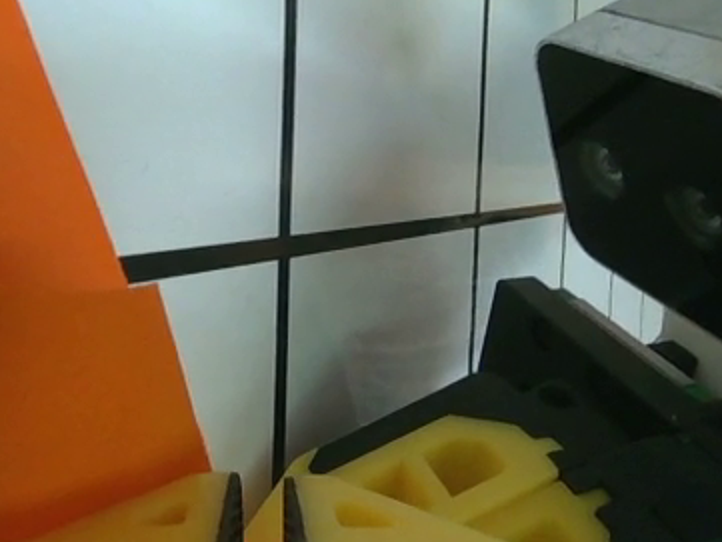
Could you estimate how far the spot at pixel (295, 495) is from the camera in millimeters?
I'd say 86 mm.
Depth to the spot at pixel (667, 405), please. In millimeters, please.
Roughly 141 mm from the viewpoint.
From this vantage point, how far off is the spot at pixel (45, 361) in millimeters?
I'd say 90 mm.
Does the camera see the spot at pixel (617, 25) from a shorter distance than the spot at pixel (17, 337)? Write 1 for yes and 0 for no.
0
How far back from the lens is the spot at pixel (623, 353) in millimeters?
It's about 154 mm away.
